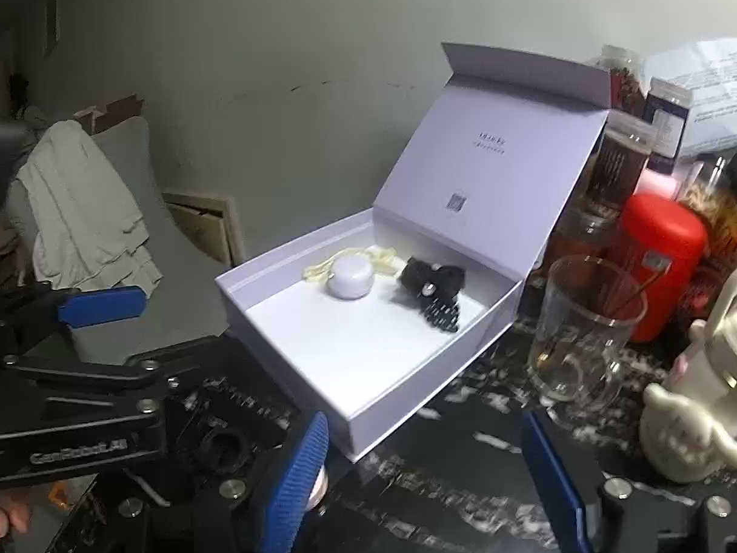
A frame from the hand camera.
width of the white round case at x=350, y=277	5.2cm
deeper of the white character kettle at x=724, y=376 and the red canister at x=663, y=261	the red canister
depth reading for the open white gift box at x=366, y=418	25.4cm
depth to the white round case at x=350, y=277	39.5cm
